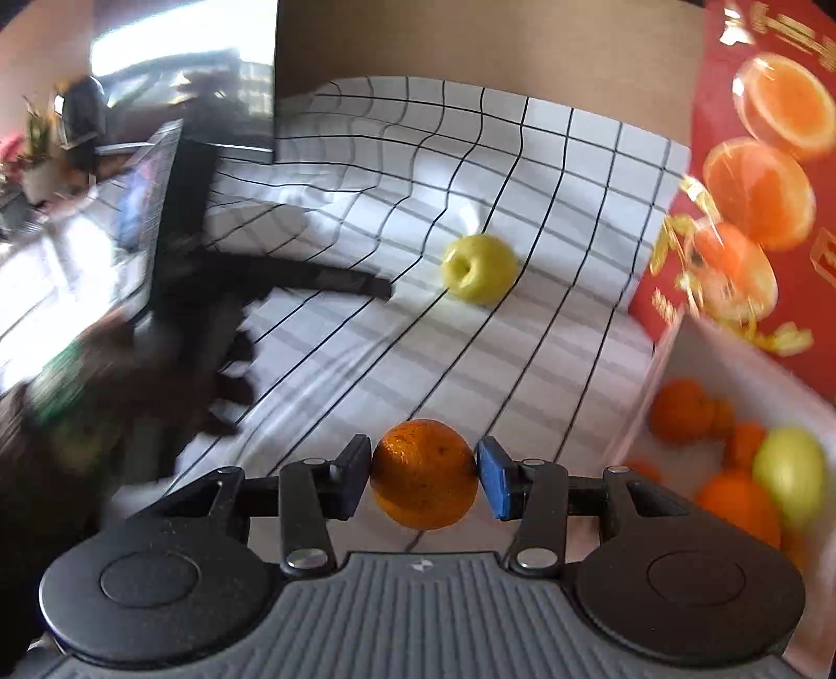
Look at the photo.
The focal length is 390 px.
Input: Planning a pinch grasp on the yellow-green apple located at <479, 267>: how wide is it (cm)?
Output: 6.0 cm
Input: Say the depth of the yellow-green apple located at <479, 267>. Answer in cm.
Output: 29.5 cm
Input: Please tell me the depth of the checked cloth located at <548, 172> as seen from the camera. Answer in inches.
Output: 13.3 in
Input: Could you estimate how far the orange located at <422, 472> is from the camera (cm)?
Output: 11.1 cm
